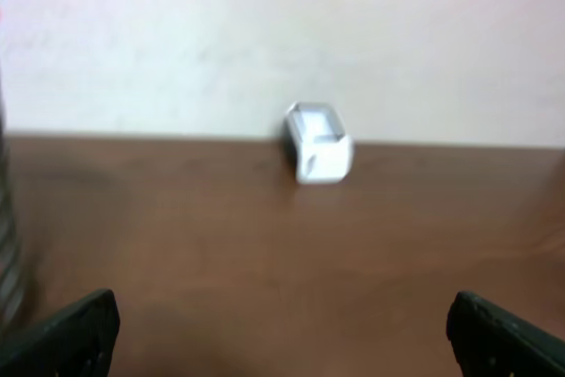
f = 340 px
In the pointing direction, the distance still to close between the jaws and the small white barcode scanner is 43cm.
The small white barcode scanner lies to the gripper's right.
